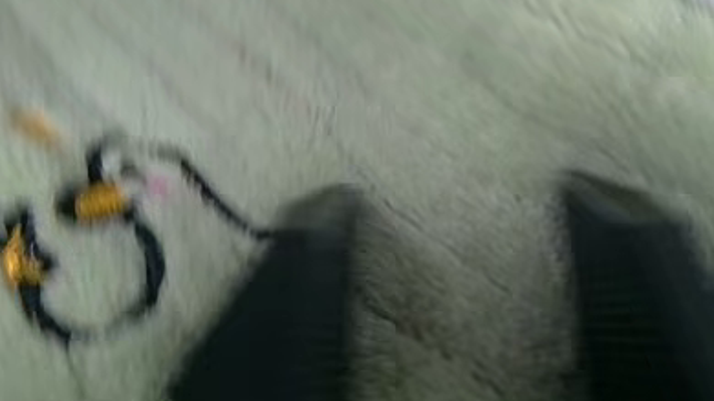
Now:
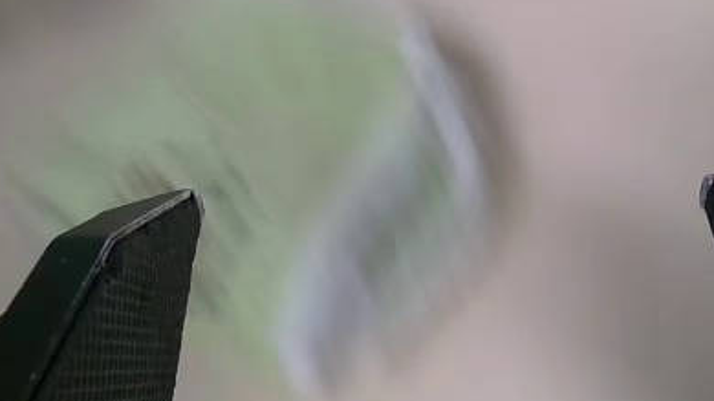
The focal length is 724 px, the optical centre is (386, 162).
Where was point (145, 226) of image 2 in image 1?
on the gripper
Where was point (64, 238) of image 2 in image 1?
on the gripper
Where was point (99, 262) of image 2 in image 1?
on the gripper
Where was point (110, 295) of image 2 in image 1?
on the gripper
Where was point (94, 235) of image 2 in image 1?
on the gripper
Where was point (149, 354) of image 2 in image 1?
on the gripper
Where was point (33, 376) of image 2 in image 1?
on the gripper
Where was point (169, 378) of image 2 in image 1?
on the gripper
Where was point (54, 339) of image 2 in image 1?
on the gripper
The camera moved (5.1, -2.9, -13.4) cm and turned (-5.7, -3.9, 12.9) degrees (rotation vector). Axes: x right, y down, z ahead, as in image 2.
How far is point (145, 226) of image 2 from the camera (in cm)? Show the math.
Same point in image 1: it moves with the camera, so can't triangulate
Depth ≈ 8.2 cm
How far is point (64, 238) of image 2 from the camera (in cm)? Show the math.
Same point in image 1: it moves with the camera, so can't triangulate
Depth ≈ 7.6 cm
